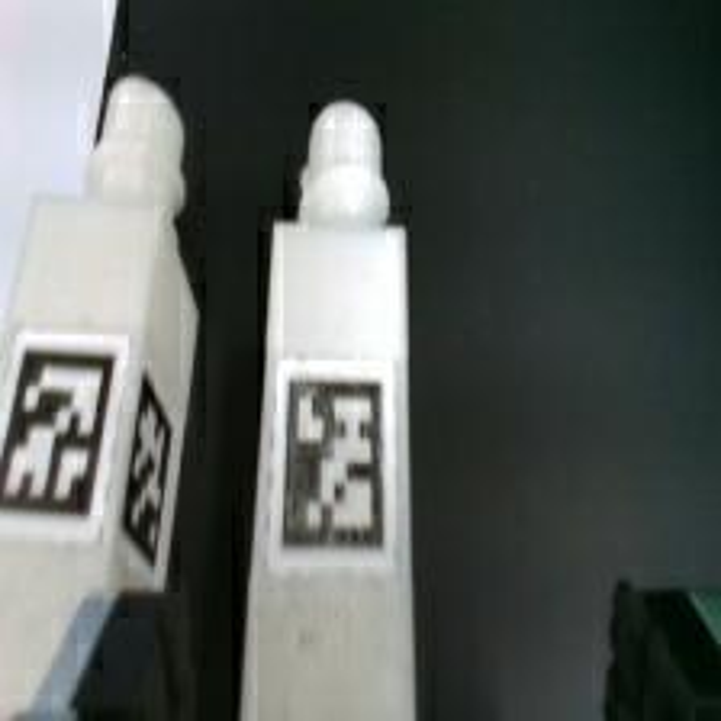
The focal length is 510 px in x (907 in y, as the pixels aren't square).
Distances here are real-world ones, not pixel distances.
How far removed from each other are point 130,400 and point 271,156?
2.73 inches

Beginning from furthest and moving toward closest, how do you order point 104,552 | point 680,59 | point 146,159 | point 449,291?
point 680,59 → point 449,291 → point 146,159 → point 104,552

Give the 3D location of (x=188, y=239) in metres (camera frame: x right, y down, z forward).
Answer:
(-0.051, -0.019, 0.148)

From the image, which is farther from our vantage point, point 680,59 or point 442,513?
point 680,59

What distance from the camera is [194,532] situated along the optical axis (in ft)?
0.413

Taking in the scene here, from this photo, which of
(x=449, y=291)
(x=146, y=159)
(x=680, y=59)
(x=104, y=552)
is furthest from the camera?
(x=680, y=59)

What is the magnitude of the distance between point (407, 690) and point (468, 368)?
6.4 centimetres

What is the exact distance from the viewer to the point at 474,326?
0.469ft

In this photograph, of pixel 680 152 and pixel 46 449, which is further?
pixel 680 152

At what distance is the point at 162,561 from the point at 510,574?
8.3 cm

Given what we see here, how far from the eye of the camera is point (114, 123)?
0.128 metres

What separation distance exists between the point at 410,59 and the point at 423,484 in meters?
0.082

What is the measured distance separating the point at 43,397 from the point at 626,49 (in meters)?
0.176

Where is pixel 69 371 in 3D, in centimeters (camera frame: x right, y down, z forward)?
(-5.9, 0.2, 10.2)

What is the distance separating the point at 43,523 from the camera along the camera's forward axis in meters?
0.094

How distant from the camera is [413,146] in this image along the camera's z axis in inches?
6.23

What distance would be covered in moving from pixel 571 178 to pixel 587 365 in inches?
1.40

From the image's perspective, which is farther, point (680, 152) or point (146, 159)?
point (680, 152)

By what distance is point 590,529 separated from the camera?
12.9 cm

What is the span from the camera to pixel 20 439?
3.84 inches

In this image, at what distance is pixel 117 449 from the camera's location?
0.325 ft

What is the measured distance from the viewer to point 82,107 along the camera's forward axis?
15.9cm

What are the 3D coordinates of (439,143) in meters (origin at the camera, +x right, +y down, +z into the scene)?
(0.023, -0.037, 0.159)
